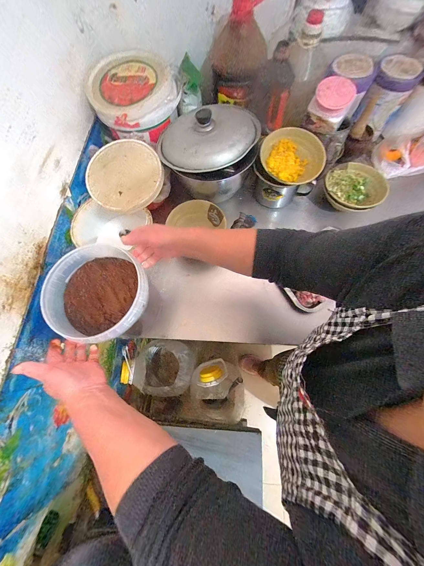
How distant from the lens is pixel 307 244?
33.8cm

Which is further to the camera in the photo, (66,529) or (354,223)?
(354,223)

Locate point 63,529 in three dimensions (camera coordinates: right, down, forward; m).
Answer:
(-0.406, 0.674, 0.560)

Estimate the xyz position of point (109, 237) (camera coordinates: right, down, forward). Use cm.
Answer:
(-32.1, -14.2, 64.1)

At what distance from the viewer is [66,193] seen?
21.29 inches

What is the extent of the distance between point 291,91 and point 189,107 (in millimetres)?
300

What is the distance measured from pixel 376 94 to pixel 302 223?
1.322 feet

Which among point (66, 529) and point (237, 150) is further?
point (66, 529)

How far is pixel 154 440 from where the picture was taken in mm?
265

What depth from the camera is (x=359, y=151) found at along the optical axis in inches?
27.12

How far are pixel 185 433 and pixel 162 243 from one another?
0.653 m

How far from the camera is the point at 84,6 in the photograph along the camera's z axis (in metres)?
0.567

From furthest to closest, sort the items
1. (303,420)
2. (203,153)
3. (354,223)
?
(354,223)
(203,153)
(303,420)

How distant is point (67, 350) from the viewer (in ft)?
1.301

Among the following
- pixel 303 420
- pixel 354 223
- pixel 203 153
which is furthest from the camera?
pixel 354 223

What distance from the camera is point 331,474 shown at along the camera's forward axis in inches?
6.95

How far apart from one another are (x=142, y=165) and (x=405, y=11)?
0.765m

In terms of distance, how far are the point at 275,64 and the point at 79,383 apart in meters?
0.807

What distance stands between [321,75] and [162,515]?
1.033m

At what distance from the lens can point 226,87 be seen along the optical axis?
2.037ft

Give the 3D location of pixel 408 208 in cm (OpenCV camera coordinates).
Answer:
(75.4, -28.6, 78.6)

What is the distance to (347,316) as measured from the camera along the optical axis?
24.1 centimetres

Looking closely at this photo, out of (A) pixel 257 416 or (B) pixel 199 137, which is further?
(A) pixel 257 416
